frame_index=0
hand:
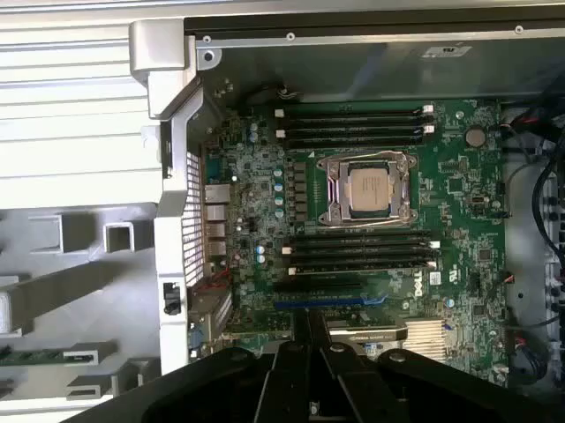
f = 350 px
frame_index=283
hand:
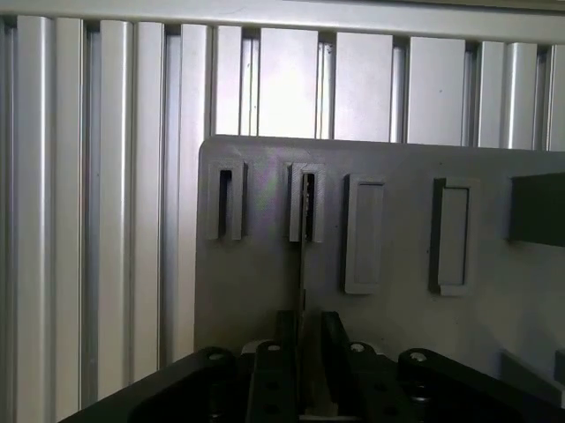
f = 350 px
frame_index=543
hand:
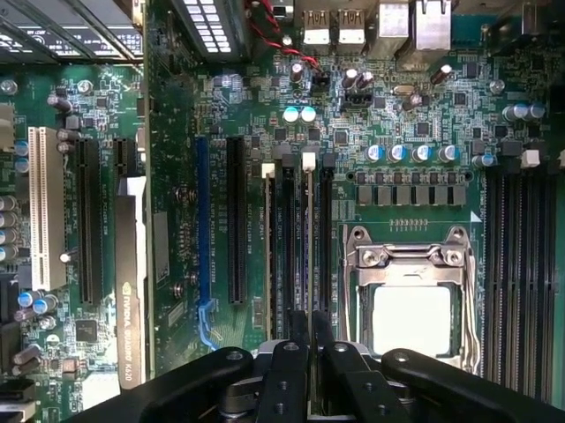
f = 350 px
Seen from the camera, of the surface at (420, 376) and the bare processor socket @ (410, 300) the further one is the bare processor socket @ (410, 300).
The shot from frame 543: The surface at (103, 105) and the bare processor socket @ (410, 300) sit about 201 mm from each other.
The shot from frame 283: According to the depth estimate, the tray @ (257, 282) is 173 mm from the camera.
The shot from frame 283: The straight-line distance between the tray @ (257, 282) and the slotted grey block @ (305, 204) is 49 mm.
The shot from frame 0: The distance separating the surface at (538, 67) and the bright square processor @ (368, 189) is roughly 167 mm.
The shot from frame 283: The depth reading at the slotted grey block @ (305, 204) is 152 mm.
